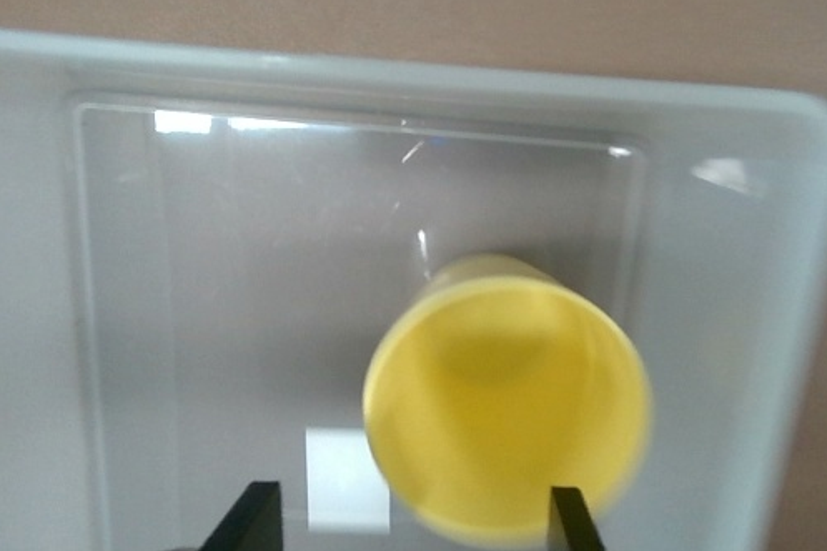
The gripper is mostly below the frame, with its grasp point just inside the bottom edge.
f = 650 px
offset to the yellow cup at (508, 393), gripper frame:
0.03 m to the right, 0.02 m up, 0.09 m forward.
